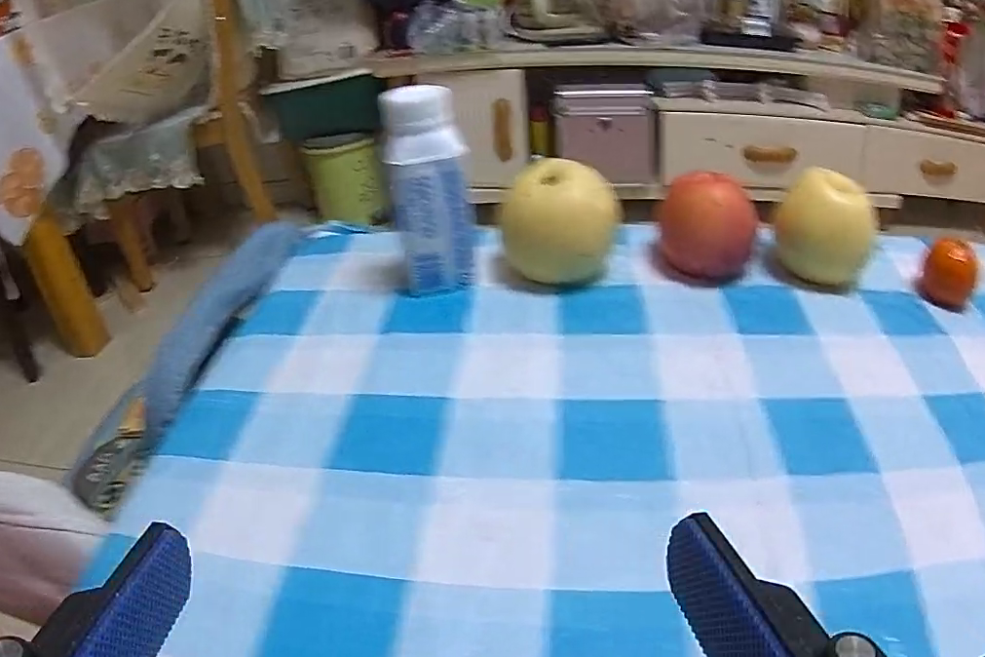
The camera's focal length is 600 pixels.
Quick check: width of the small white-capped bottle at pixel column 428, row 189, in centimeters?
4.9 centimeters

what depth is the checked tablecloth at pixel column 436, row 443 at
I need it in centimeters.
29.5 centimeters

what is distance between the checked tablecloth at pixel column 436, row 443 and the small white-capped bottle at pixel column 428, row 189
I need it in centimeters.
15.9 centimeters

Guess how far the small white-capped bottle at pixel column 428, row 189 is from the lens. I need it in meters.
0.359 meters

